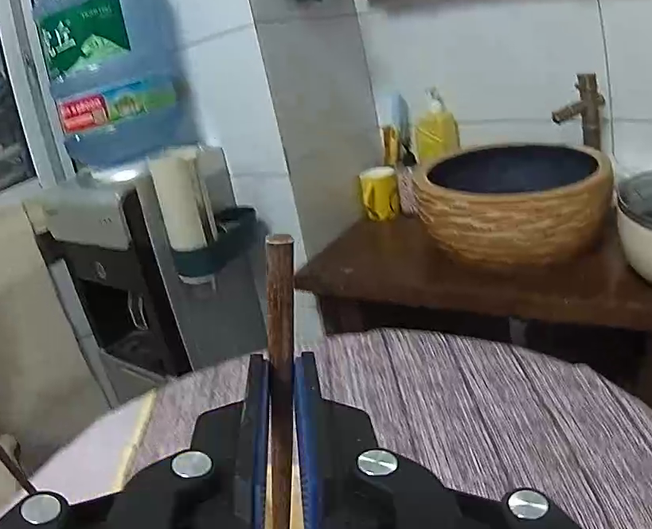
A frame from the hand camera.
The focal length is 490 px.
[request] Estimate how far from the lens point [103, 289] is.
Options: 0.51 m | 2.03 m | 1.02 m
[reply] 1.02 m
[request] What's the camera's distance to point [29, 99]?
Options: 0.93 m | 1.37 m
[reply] 0.93 m
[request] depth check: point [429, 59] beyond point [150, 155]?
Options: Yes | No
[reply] Yes
